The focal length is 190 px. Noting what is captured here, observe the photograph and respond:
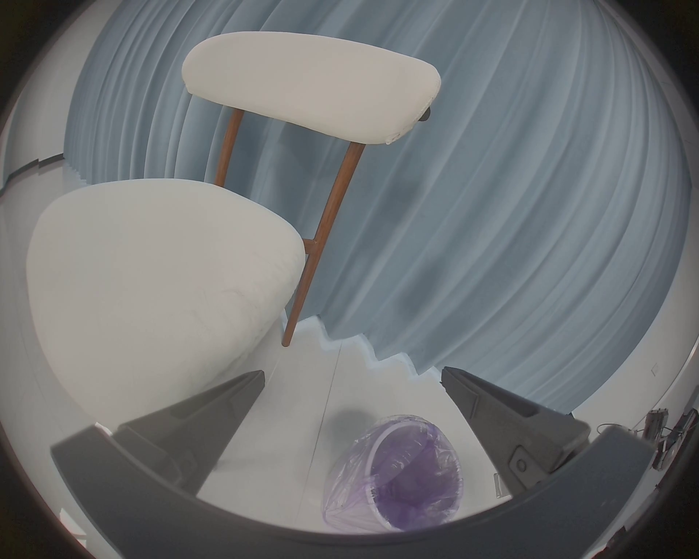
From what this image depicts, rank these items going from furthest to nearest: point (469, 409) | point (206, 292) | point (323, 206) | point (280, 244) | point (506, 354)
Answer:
point (506, 354) > point (323, 206) > point (280, 244) > point (206, 292) > point (469, 409)

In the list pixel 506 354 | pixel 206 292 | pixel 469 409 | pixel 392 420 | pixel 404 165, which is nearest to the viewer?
pixel 469 409

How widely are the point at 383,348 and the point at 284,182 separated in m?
0.633

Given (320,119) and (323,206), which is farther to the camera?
(323,206)

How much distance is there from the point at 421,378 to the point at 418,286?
1.479 ft

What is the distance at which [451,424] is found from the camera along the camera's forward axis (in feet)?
1.951

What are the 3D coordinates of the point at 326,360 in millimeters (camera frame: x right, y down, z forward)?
(-83, 284, 631)

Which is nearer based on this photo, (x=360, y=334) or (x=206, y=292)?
(x=206, y=292)

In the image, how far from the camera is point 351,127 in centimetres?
23.2

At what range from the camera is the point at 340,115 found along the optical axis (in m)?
0.225

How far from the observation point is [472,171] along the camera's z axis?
1.325 feet

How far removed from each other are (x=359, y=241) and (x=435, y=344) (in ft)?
1.599

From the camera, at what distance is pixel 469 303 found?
1.919ft

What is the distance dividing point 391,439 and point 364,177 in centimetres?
56.3

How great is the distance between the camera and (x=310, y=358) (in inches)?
23.97

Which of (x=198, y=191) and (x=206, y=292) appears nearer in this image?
(x=206, y=292)

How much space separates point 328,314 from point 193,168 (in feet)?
2.154

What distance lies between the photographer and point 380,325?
2.294ft

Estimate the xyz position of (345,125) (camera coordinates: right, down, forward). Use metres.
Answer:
(-0.006, -0.231, 0.233)

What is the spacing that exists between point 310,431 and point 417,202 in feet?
2.132

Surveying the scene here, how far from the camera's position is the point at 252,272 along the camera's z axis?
17.1cm

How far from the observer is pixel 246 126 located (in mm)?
350

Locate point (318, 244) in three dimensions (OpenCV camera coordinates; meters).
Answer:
(-0.066, -0.074, 0.390)
